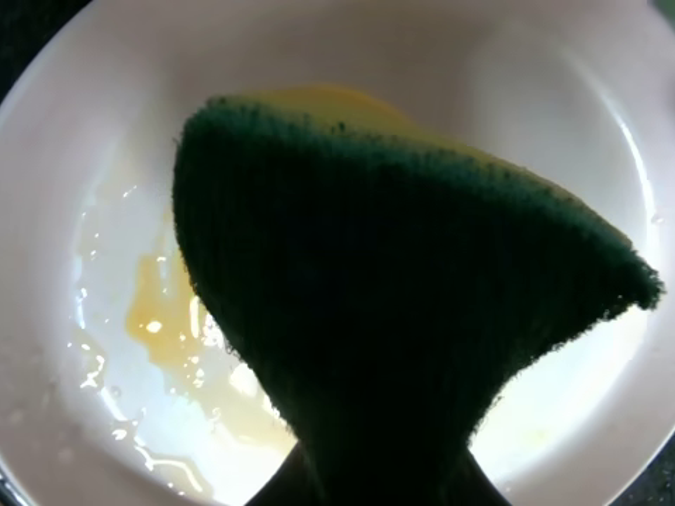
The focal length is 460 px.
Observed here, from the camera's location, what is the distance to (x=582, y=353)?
14.3cm

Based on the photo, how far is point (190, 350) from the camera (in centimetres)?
12.8

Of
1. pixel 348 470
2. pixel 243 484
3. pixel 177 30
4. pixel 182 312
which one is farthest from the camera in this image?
pixel 243 484

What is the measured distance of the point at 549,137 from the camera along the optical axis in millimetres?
116

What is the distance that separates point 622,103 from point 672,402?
0.339 feet

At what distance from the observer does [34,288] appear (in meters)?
0.116

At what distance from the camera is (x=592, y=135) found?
0.384 ft

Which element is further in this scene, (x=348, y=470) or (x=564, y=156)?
(x=564, y=156)

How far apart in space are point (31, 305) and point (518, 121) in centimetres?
13.0

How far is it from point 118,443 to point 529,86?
149 millimetres

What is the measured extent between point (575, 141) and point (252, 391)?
114 mm

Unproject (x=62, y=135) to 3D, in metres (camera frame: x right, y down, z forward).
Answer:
(-0.059, -0.025, 0.104)

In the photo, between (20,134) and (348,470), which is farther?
(20,134)

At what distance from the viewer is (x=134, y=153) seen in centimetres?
10.8

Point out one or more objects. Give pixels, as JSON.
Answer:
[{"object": "sponge", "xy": [377, 294]}]

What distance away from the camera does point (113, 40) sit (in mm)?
98

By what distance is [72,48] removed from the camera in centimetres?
9.7

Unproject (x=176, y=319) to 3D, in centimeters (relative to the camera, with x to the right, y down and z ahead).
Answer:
(-4.2, 1.8, 12.5)
